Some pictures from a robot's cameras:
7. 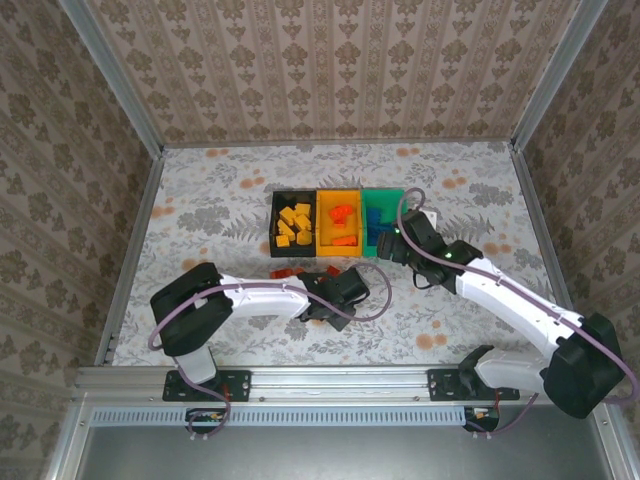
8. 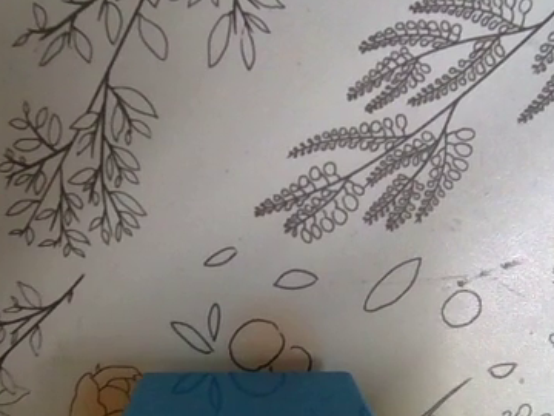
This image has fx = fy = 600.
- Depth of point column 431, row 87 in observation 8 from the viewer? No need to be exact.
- 0.09 meters
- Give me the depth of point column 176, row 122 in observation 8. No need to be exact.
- 0.09 meters
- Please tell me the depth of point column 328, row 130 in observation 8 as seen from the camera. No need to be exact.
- 0.09 meters
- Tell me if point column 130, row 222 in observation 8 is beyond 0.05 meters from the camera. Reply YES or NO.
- YES
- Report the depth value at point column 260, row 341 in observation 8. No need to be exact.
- 0.09 meters
